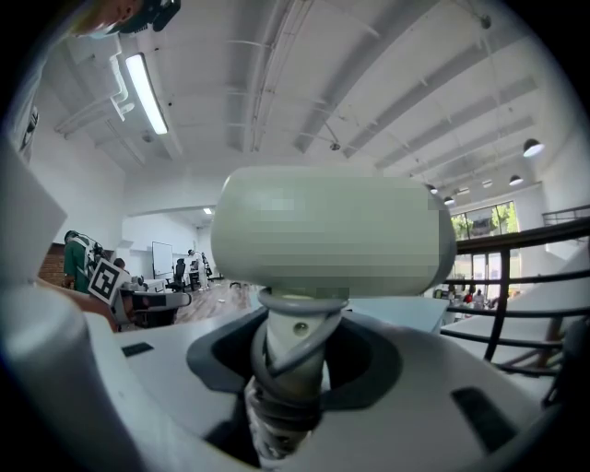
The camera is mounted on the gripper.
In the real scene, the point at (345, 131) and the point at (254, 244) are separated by 4.06 m, point to point.
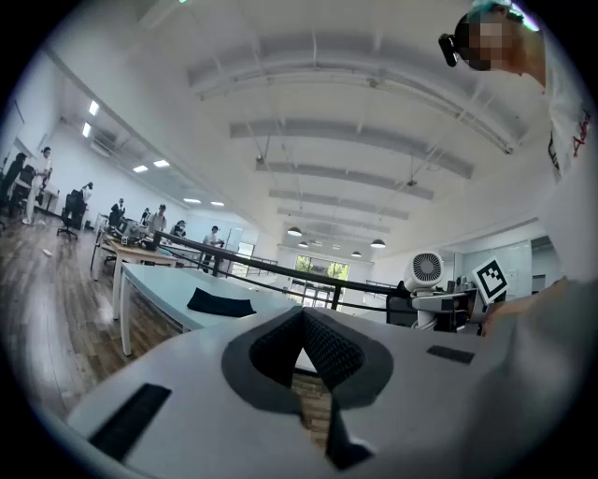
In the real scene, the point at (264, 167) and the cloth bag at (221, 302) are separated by 4.48 m, point to point.
